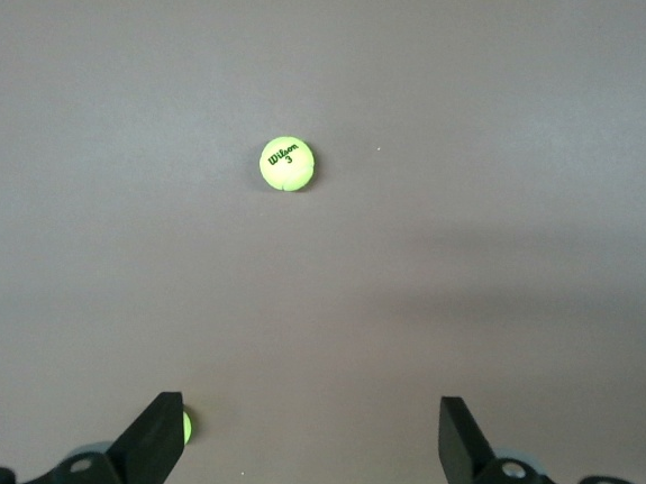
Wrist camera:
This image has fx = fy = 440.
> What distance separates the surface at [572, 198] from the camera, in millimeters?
582 mm
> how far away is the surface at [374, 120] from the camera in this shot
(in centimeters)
58.2 cm
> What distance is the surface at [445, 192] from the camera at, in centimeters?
59.0 cm
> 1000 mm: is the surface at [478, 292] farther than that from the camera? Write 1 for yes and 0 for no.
0
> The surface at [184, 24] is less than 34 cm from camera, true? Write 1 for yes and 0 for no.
0
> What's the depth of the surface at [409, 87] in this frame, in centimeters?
57.4 cm
